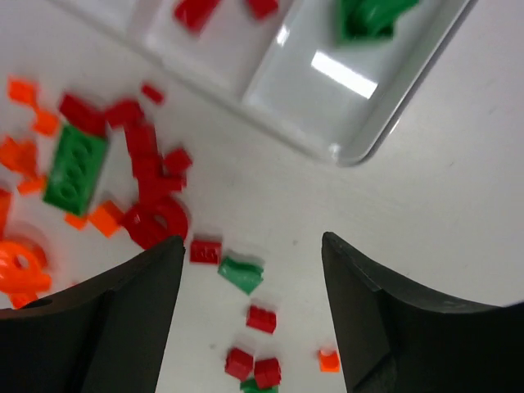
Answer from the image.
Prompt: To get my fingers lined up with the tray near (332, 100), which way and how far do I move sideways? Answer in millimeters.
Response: 53 mm right.

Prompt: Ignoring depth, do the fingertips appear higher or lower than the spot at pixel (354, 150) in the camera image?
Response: Lower.

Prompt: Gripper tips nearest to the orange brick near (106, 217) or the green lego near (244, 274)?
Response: The green lego.

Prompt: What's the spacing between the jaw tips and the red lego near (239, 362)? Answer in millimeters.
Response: About 179 mm.

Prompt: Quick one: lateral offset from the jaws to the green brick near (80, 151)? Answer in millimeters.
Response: 127 mm left.

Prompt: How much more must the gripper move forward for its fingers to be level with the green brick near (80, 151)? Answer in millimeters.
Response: About 96 mm.

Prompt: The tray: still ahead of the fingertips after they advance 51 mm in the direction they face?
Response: Yes.

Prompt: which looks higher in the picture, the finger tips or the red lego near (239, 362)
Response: The finger tips.

